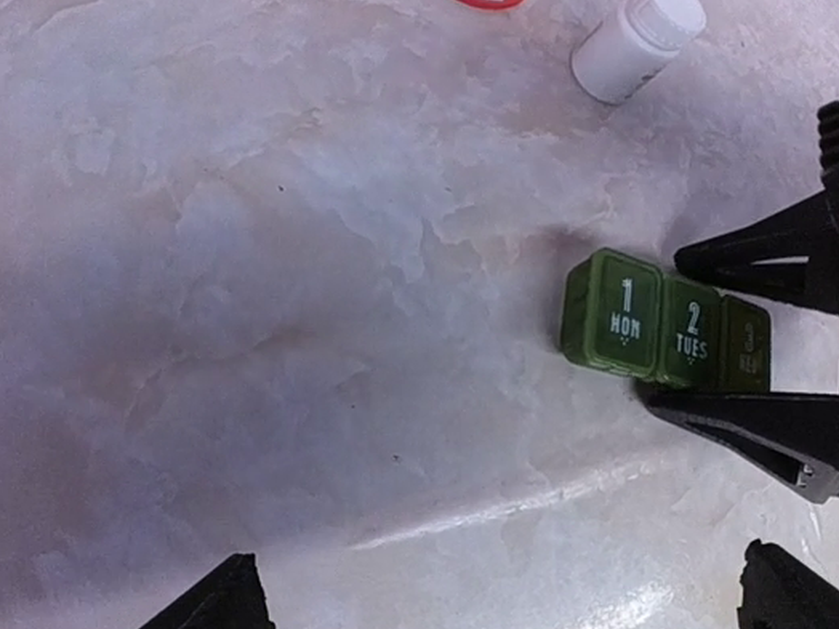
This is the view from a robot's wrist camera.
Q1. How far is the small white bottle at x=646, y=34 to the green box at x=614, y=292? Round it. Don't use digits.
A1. ten centimetres

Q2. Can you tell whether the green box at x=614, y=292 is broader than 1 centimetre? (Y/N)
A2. Y

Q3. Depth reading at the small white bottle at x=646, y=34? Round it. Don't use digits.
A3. twenty centimetres

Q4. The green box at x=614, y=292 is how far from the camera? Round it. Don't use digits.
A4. nineteen centimetres

